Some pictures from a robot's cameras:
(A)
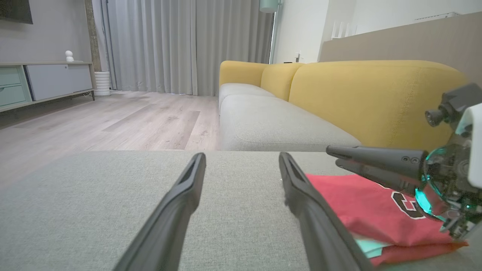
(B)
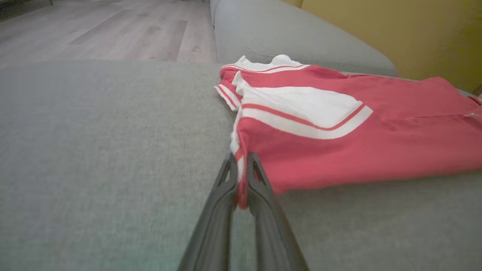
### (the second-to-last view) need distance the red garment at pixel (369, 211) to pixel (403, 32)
Roughly 120.5 cm

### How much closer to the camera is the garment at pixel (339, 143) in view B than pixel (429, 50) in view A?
65.3 cm

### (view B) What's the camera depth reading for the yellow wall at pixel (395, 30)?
Roughly 64.2 cm

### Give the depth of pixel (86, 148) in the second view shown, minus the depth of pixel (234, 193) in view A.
-15.4 cm

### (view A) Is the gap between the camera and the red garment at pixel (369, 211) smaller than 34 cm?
Yes

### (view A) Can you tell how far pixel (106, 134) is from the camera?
Roughly 141.6 cm

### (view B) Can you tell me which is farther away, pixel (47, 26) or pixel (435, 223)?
Pixel (47, 26)

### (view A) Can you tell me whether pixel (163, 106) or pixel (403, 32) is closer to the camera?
Pixel (403, 32)

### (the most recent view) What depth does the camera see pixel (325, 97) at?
Roughly 21.5 cm

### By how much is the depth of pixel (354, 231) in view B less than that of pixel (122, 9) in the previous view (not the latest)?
285.2 cm

